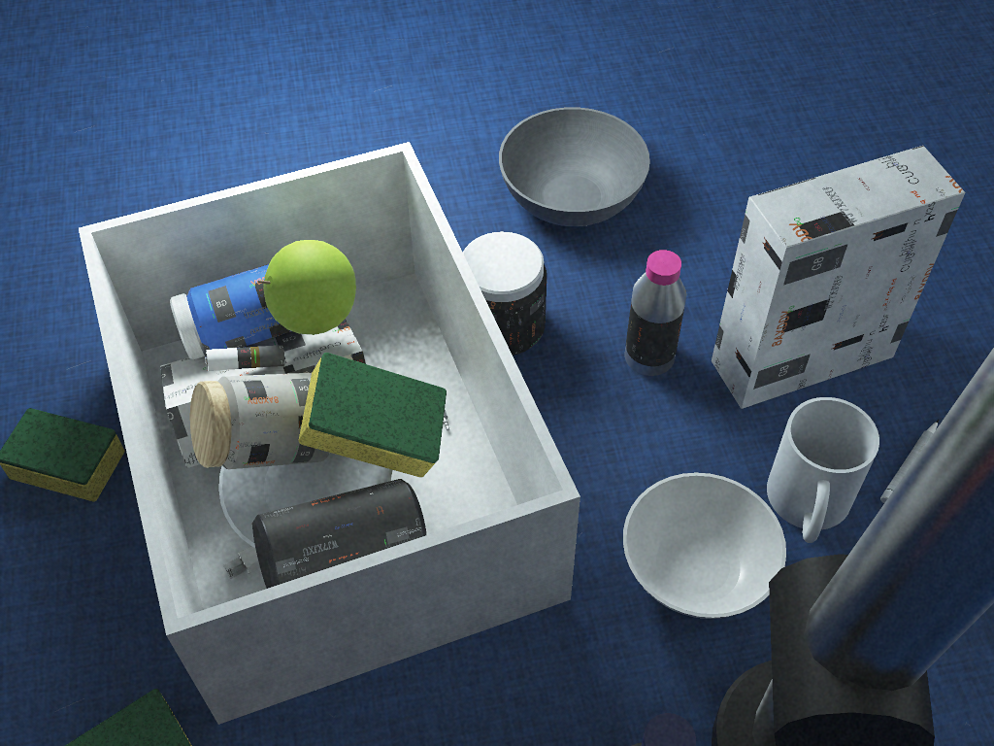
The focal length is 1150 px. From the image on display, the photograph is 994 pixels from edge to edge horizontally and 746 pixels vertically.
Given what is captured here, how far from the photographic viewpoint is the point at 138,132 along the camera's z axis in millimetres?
1317

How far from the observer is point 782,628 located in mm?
740

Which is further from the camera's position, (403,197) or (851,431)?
(403,197)

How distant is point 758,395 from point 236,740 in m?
0.548

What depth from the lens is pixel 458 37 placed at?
1.413 m

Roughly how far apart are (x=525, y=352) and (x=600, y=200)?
21.8 centimetres

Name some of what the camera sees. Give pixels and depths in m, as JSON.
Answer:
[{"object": "bowl", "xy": [704, 545], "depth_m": 0.991}]

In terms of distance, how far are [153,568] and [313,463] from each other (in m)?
0.211

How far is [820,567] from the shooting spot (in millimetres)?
741

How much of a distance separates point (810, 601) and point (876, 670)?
0.072 metres

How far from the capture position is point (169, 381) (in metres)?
1.015

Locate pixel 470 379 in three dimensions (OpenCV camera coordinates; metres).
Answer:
(-0.025, 0.006, 1.058)

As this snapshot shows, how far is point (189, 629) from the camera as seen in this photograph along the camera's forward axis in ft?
2.544

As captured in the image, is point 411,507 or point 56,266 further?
point 56,266

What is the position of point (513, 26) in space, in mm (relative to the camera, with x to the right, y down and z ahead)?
(20, -428, 1425)

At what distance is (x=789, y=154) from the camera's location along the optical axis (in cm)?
128.3

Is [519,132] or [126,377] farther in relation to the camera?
[519,132]

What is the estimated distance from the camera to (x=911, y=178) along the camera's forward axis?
94.5 centimetres
